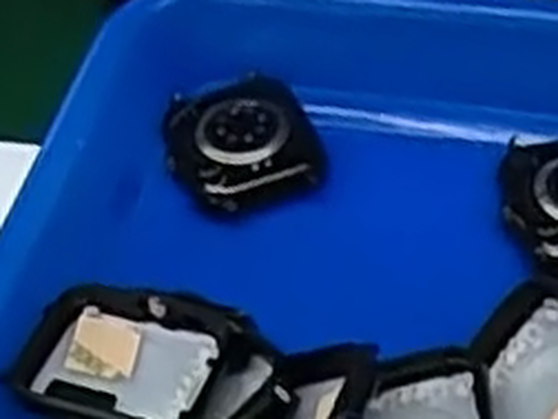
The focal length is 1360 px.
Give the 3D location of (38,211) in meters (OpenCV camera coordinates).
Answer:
(-0.056, 0.000, 0.322)

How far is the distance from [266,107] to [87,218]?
0.184 ft

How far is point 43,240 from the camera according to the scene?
318mm

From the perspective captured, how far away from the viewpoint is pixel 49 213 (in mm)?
322

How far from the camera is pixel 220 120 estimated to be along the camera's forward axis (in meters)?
0.351

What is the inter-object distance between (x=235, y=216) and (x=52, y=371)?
6.7cm

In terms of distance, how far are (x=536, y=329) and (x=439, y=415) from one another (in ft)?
0.096

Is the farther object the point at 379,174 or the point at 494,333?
the point at 379,174

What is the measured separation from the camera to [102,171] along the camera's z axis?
1.117 feet

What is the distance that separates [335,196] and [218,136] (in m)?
0.034

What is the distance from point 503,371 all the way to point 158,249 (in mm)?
91

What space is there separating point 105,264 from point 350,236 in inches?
2.52

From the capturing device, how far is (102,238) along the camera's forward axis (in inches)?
13.02

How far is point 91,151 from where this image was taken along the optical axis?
339mm

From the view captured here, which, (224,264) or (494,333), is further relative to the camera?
(224,264)

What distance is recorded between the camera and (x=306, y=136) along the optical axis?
0.352 metres

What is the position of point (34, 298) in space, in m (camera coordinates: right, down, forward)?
(-0.055, 0.020, 0.310)

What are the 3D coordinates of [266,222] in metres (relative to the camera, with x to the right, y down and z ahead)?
(-0.003, 0.003, 0.346)

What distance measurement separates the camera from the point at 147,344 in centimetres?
31.0

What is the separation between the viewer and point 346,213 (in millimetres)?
350
